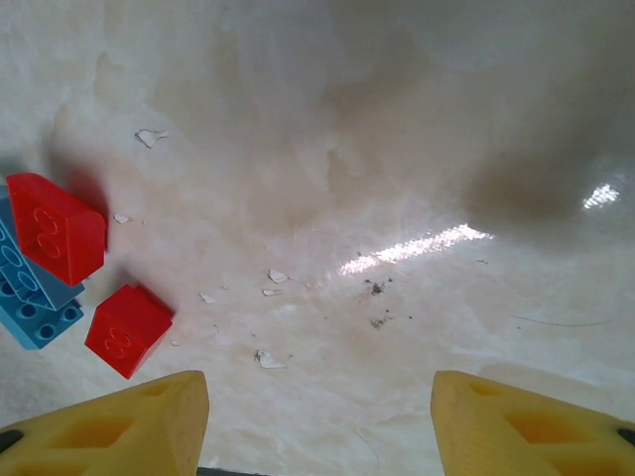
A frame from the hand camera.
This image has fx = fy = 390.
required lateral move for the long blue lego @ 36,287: Left.
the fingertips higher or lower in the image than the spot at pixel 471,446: Higher.
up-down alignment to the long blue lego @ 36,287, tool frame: Down 3.8 cm.
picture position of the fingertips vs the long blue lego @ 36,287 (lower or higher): Lower.
